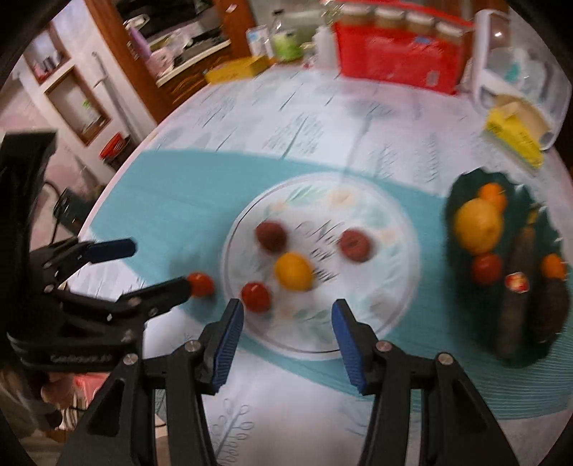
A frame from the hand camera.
[request] Guess how far the plate near [401, 287] is from the lens.
[reply] About 17.8 cm.
[request] closest to cam between the green dish near [466, 186] and the spot at pixel [333, 146]?
[reply] The green dish near [466, 186].
[request] Find the distance between the spot at pixel [163, 203] and the camera.
[reply] About 29.7 cm.
